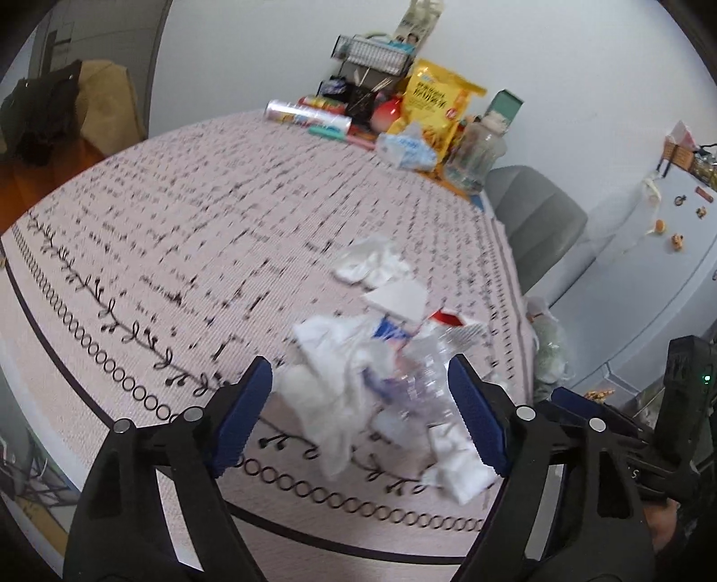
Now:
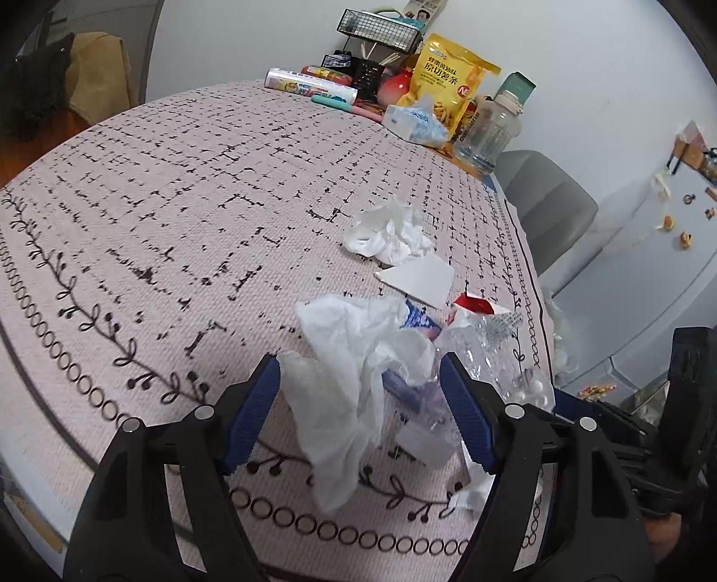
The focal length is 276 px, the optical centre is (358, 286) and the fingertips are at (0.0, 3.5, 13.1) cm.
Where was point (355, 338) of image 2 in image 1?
[340, 347]
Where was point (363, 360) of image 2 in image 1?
[346, 362]
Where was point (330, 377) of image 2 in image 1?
[320, 376]
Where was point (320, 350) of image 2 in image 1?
[312, 356]
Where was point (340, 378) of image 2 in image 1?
[328, 377]
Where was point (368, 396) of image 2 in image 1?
[351, 391]
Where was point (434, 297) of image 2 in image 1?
[411, 313]
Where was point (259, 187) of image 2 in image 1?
[264, 223]
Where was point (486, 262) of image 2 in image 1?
[465, 280]
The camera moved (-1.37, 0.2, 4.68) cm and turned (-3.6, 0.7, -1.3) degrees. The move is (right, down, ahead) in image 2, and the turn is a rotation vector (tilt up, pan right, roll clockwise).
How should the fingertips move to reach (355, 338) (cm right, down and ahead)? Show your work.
In image 1: (340, 347)
Lens distortion: small
Without the rotation = (340, 347) rotated by (3.6, -0.7, 1.3) degrees = (336, 329)
Parallax in x = 336 - 355 = -19 px
Pixels from centre = 336 - 358 = -22 px
Depth = (focal length * move right - pixels from centre * move ahead) / parallax = (276 * (-1.37) - (-22) * 4.68) / (-19) = (-378.12 - (-102.96)) / (-19) = -275.16 / (-19) = 14.5 cm
Right of the camera = (x - centre x) * depth / focal length = (355 - 358) * 14.5 / 276 = -0.2 cm
Down from the camera = (y - centre y) * depth / focal length = (338 - 286) * 14.5 / 276 = 2.7 cm
Offset = (right, down, depth) - fingertips = (-0.2, 2.7, 14.5) - (0.0, 3.5, 13.1) = (-0.2, -0.8, 1.4) cm
Between the fingers? no
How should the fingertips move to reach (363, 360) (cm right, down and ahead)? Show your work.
In image 1: (346, 362)
Lens distortion: small
Without the rotation = (346, 362) rotated by (3.6, -0.7, 1.3) degrees = (341, 343)
Parallax in x = 341 - 363 = -22 px
Pixels from centre = 341 - 358 = -17 px
Depth = (focal length * move right - pixels from centre * move ahead) / parallax = (276 * (-1.37) - (-17) * 4.68) / (-22) = (-378.12 - (-79.56)) / (-22) = -298.56 / (-22) = 13.6 cm
Right of the camera = (x - centre x) * depth / focal length = (363 - 358) * 13.6 / 276 = 0.2 cm
Down from the camera = (y - centre y) * depth / focal length = (360 - 286) * 13.6 / 276 = 3.6 cm
Offset = (right, down, depth) - fingertips = (0.2, 3.6, 13.6) - (0.0, 3.5, 13.1) = (0.2, 0.1, 0.5) cm
Between the fingers? yes
